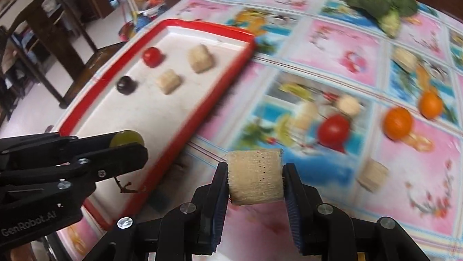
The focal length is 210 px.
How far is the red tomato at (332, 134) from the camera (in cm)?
19.2
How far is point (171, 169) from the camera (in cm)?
20.0
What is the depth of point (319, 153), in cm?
19.4
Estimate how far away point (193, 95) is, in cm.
25.2
